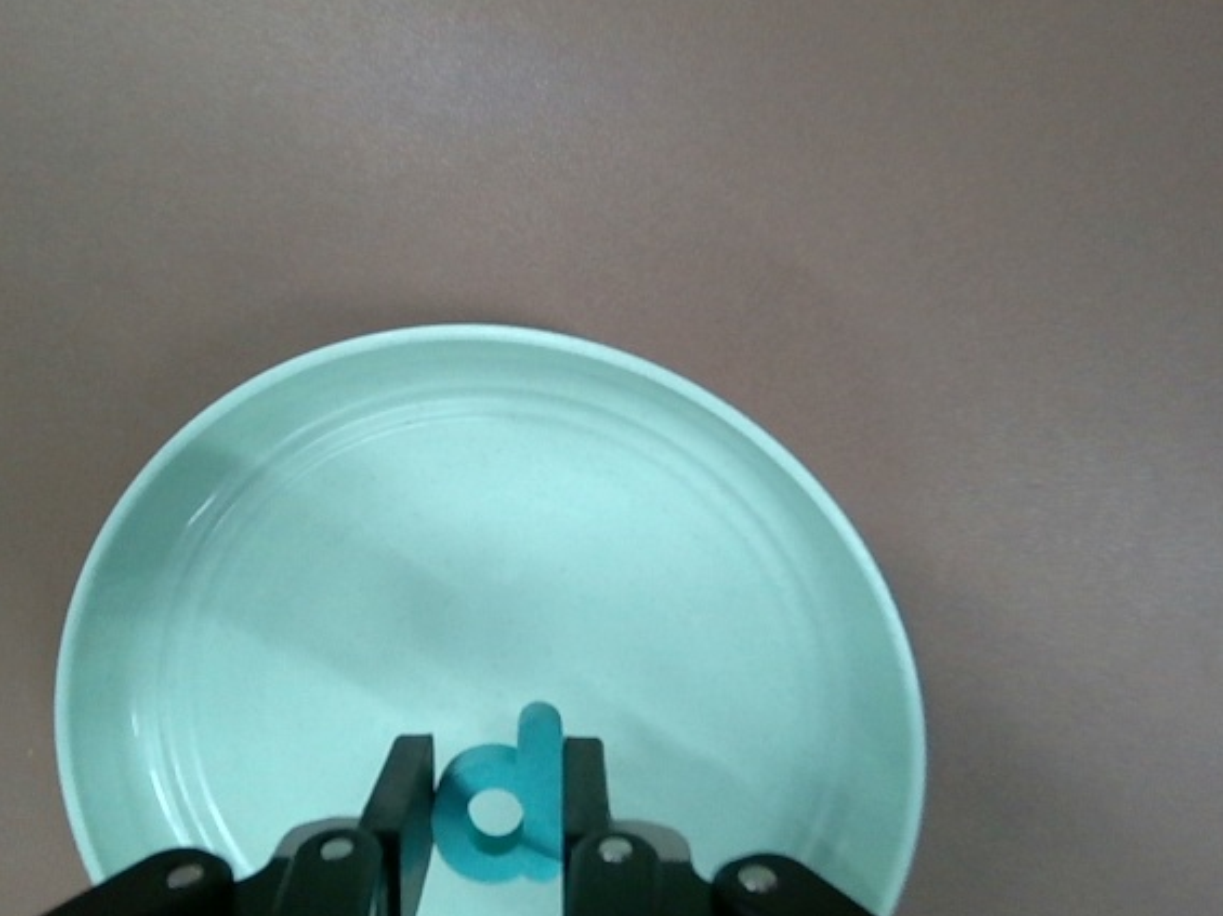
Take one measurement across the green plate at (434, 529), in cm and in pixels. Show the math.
True span: about 18.2 cm
Opposite edges: (76, 591), (900, 630)
Apparent span = sqrt((900 - 76)^2 + (630 - 591)^2) = 825 px
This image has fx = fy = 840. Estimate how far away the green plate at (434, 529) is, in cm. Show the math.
Distance from the camera = focal length * true span / apparent span = 840 * 18.2 / 825 = 18.5 cm
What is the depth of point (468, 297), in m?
0.20
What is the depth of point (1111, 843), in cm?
20.7
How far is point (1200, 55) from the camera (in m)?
0.18
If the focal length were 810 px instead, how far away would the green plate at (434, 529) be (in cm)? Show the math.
Distance from the camera = focal length * true span / apparent span = 810 * 18.2 / 825 = 17.9 cm
